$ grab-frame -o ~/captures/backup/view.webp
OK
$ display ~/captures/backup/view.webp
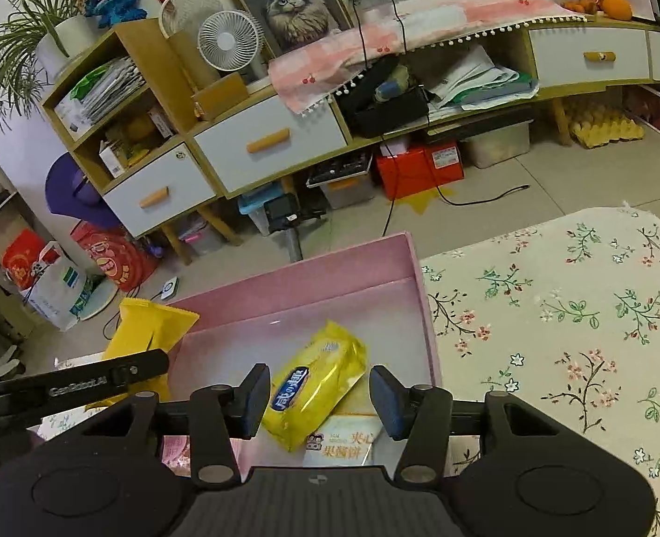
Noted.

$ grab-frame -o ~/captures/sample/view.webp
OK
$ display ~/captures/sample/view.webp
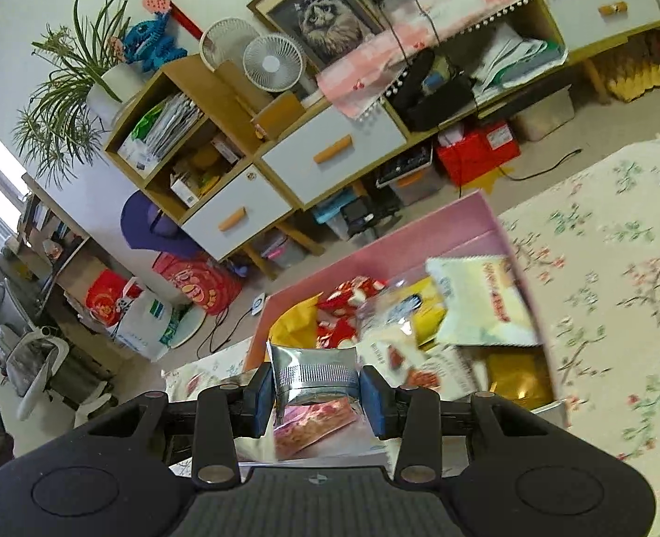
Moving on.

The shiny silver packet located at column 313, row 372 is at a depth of 13.4 centimetres.
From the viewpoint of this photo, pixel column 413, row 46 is 71.2 centimetres away.
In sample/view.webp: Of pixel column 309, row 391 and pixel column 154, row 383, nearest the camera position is pixel column 309, row 391.
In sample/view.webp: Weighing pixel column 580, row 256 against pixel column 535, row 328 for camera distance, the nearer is pixel column 535, row 328.
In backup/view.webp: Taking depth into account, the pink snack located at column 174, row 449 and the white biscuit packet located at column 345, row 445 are 12.2 centimetres apart.
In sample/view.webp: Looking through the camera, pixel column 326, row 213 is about 107.7 centimetres away.
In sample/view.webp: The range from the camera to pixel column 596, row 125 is 70.4 centimetres.
